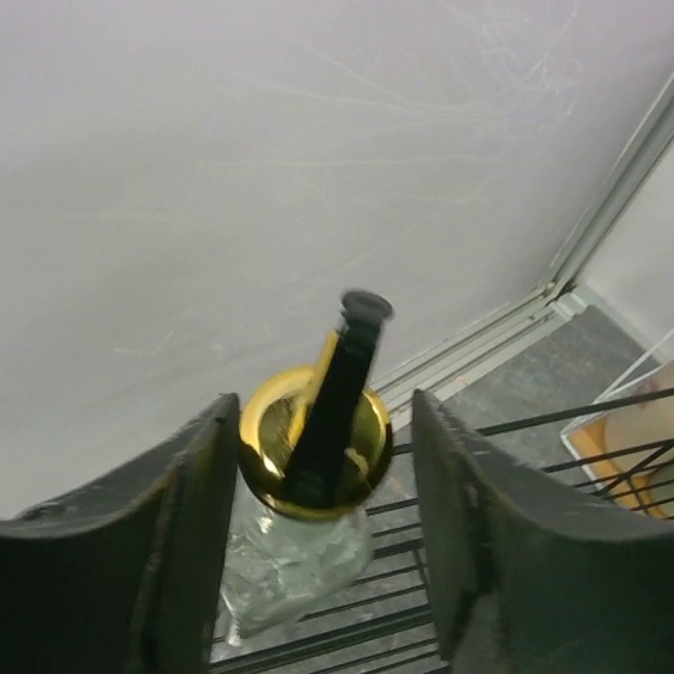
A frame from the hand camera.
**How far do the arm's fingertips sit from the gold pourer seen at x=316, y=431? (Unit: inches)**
Close to 0.6 in.

